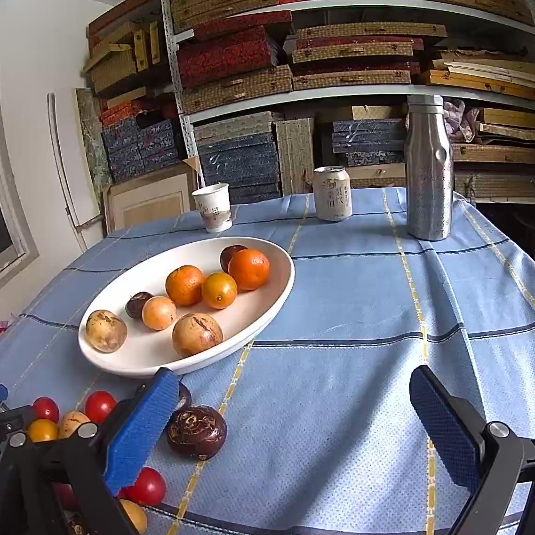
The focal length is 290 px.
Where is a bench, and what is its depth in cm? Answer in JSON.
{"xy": [364, 344], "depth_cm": 24.1}
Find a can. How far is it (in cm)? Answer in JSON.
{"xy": [332, 194], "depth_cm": 46.4}
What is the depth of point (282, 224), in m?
0.519
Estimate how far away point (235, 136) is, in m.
1.243
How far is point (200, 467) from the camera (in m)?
0.161
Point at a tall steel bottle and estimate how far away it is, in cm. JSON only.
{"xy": [428, 167], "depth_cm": 33.9}
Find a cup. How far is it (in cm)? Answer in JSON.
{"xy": [213, 207], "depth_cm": 51.3}
